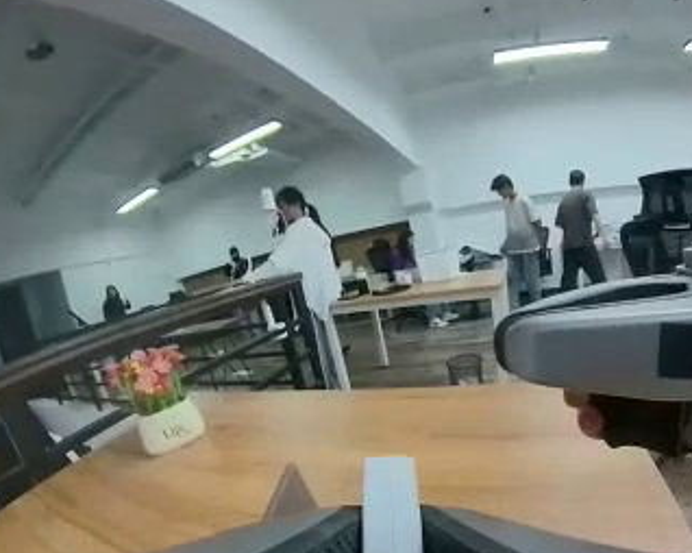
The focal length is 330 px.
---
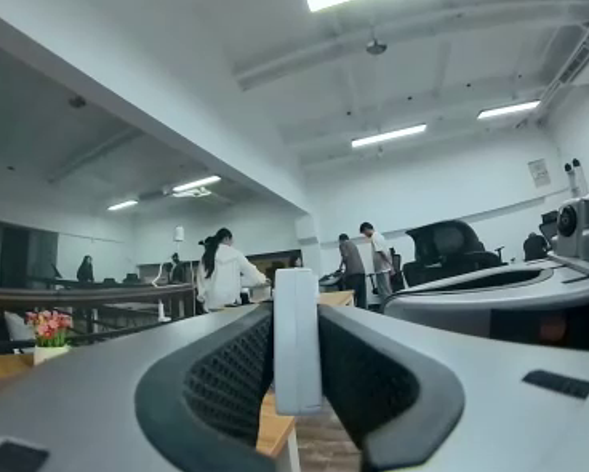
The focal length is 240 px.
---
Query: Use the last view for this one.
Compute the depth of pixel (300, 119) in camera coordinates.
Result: 3.78 m.
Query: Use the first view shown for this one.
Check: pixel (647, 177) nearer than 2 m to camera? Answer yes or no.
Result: Yes.
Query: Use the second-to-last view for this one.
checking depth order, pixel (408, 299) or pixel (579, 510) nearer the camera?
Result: Pixel (579, 510).
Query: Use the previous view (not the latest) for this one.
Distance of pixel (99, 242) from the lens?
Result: 5.41 m.
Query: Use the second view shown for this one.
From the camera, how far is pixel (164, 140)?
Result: 1.76 m.
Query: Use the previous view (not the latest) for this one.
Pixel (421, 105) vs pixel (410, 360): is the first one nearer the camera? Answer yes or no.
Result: No.
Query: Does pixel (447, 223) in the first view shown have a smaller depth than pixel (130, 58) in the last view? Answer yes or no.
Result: No.
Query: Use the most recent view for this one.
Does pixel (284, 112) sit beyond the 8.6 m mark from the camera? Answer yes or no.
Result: No.
